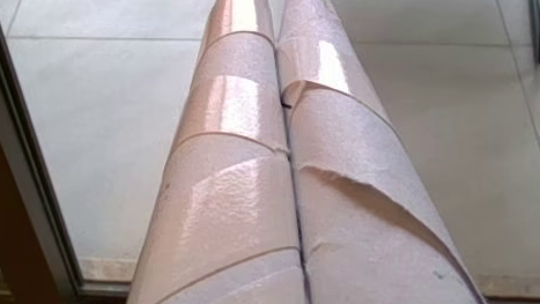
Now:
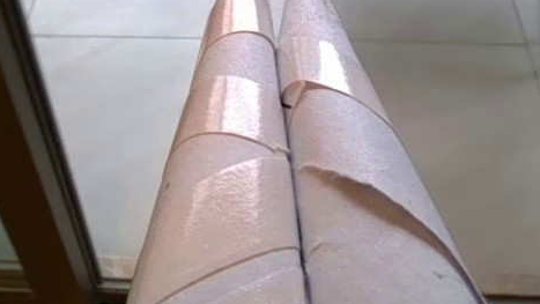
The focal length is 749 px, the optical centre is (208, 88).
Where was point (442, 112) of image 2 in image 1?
[425, 113]
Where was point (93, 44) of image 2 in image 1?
[76, 46]
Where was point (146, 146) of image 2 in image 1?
[129, 147]
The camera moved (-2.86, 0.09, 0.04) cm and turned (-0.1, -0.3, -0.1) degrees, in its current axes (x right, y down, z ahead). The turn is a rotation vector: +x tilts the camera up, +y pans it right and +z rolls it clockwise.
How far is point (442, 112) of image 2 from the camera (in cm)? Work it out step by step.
Same point in image 1: (425, 113)
Lens distortion: small
With the camera's turn undone = (425, 113) rotated by (0.1, 0.3, 0.1) degrees = (429, 112)
Parallax in x = 429 - 442 = -13 px
Pixels from centre = 429 - 208 = 221 px
Depth = (focal length × move right - pixels from centre × move ahead) / parallax = (749 × (-2.86) - 221 × 0.04) / (-13) = (-2142.14 - 8.84) / (-13) = -2150.98 / (-13) = 165.5 cm
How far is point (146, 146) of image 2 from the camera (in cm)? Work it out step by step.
Same point in image 1: (129, 147)
Lens distortion: small
With the camera's turn undone = (129, 147) rotated by (0.1, 0.3, 0.1) degrees = (133, 146)
Parallax in x = 133 - 146 = -13 px
Pixels from centre = 133 - 208 = -75 px
Depth = (focal length × move right - pixels from centre × move ahead) / parallax = (749 × (-2.86) - (-75) × 0.04) / (-13) = (-2142.14 - (-3)) / (-13) = -2139.14 / (-13) = 164.5 cm
